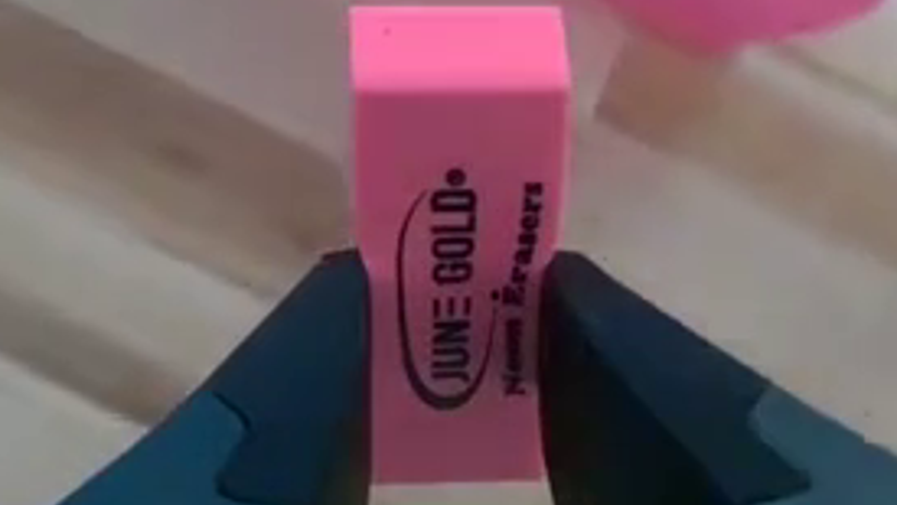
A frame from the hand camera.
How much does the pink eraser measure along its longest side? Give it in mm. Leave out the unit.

49

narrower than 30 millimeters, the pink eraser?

yes

